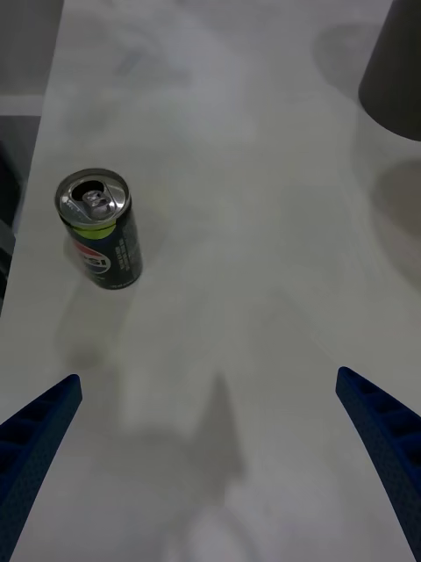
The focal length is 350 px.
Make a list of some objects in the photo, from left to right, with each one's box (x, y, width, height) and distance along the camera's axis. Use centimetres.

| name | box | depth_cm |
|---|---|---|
| black pepsi can | [55, 169, 87, 121] | 23.4 |
| dark gray cylinder | [359, 0, 62, 140] | 42.5 |

